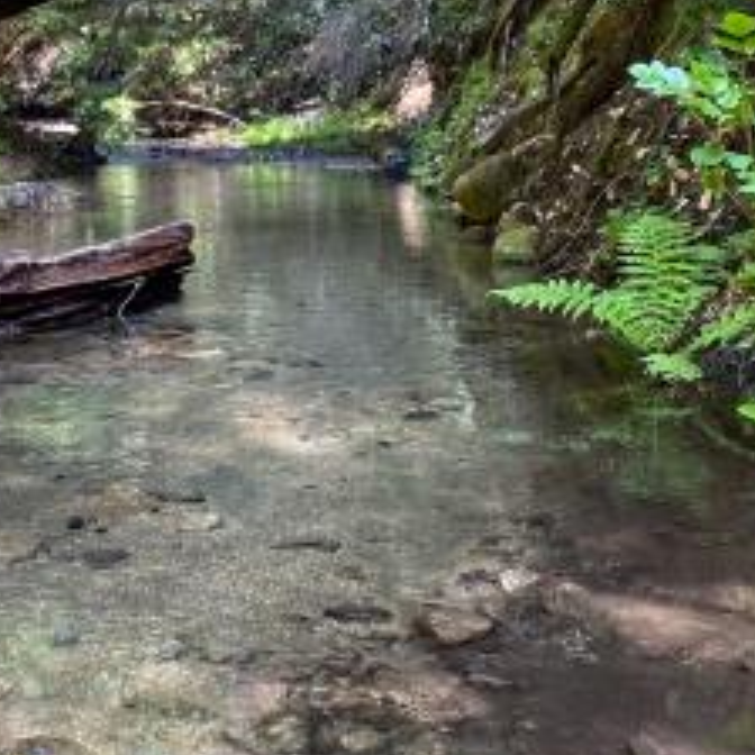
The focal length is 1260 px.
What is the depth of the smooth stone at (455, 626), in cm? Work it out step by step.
Endpoints: (414, 626), (495, 626)
Physical size ~ 17.6 cm
Size in pixels = 495 - 414 = 81 px
Depth = focal length * physical size / size in pixels = 1260 * 17.6 / 81 = 273.8 cm
